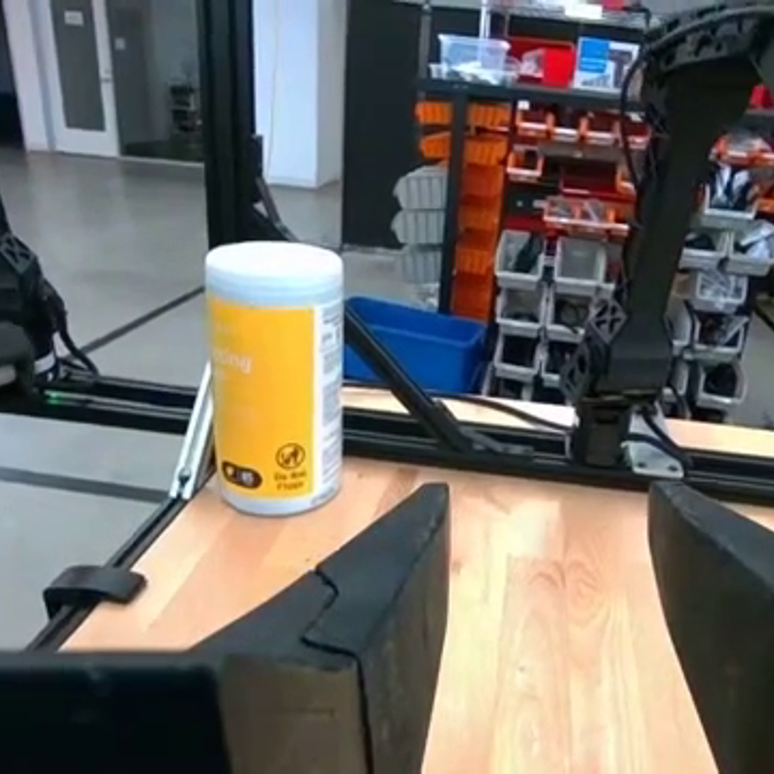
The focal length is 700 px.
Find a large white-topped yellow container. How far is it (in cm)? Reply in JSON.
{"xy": [274, 280], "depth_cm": 51.4}
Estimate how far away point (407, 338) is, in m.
2.320
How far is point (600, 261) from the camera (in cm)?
222.0
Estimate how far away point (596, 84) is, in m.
2.134
